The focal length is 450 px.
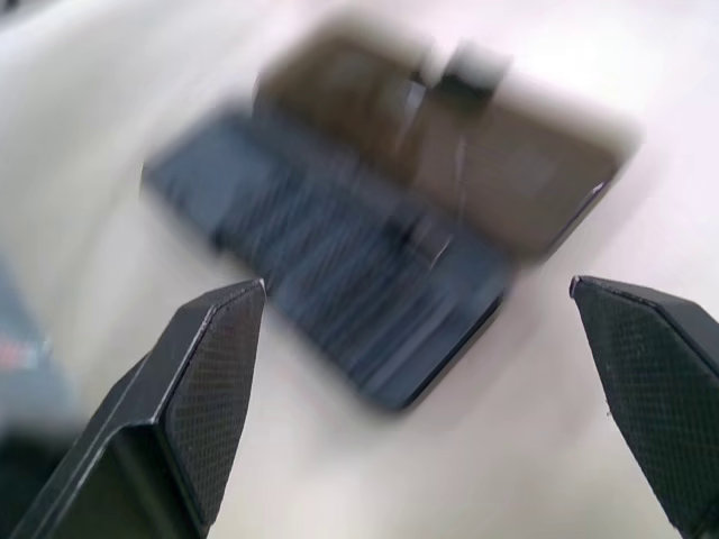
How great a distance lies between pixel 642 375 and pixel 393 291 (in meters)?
0.113

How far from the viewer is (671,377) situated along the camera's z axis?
69mm

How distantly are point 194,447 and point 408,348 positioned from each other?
0.377 ft

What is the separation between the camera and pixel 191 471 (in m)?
0.063

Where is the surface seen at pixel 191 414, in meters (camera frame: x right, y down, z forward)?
(-0.023, 0.021, 0.064)

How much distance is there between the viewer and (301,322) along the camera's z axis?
0.610 feet

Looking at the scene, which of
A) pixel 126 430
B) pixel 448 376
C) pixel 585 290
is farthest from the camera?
pixel 448 376

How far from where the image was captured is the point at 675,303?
0.246ft

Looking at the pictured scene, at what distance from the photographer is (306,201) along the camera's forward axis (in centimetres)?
21.9

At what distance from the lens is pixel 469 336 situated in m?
0.171

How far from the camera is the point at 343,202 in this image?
0.213 meters

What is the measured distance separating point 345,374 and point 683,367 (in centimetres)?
12.1

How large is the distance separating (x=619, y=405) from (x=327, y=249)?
138 mm

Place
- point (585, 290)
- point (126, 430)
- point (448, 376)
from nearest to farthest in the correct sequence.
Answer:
point (126, 430)
point (585, 290)
point (448, 376)

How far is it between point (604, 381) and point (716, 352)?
2.8cm

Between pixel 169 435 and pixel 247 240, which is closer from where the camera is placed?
pixel 169 435

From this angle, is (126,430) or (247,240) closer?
(126,430)

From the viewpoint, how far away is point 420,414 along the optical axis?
163mm

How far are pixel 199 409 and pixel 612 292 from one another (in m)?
0.079

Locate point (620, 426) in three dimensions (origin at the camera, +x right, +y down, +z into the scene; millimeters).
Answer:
(51, 30, 84)

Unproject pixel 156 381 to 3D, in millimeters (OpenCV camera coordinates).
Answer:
(-28, 16, 62)

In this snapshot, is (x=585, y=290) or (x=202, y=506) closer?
(x=202, y=506)

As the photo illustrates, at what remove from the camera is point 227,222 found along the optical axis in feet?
0.740
